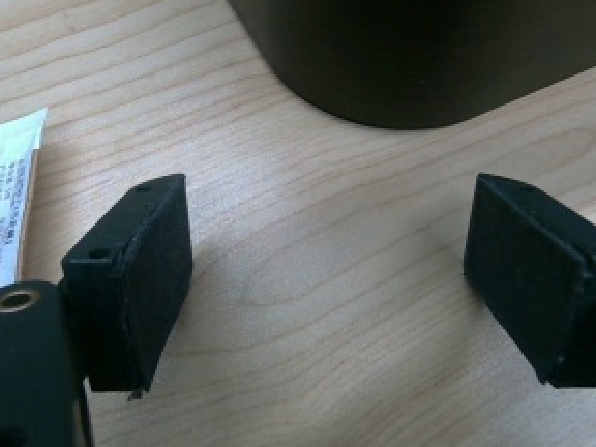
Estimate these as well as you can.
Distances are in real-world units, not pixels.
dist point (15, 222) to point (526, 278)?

roughly 10.7cm

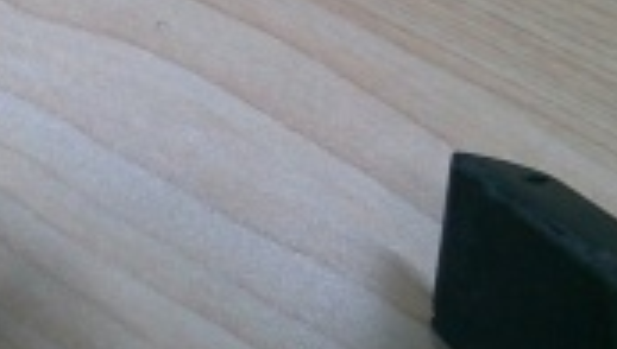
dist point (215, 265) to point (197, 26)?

roughly 4.3cm

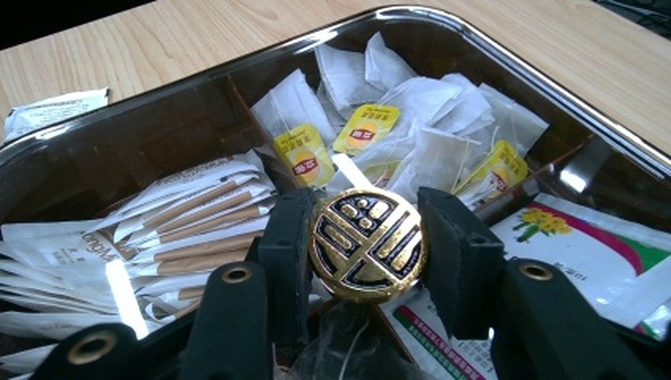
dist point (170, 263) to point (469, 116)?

roughly 14.7cm

